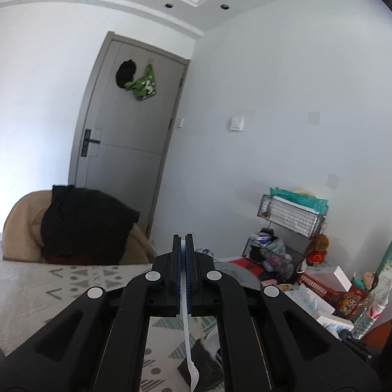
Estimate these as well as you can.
Operator: Estimate the camera's range to the spot at (106,59). I need it in cm. Return JSON.
Robot: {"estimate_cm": 112.0}
Operator: Which one's nearer, the spot at (183,64) or the spot at (243,280)? Return JSON.
Robot: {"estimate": "spot at (243,280)"}
Operator: How much depth separates the spot at (80,201) from the spot at (170,109)? I need it in cm. Return JSON.
Robot: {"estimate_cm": 114.7}
Operator: What depth would a depth sensor at the camera report for the spot at (240,117)? I need it in cm. Return JSON.
Robot: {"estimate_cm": 103.7}
Operator: i need the depth for the spot at (214,198)
I need it in cm. Return JSON.
Robot: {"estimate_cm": 119.3}
Operator: what's the real distance the spot at (170,109) to the spot at (80,201)
I need it in cm. Return JSON.
Robot: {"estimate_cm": 143.0}
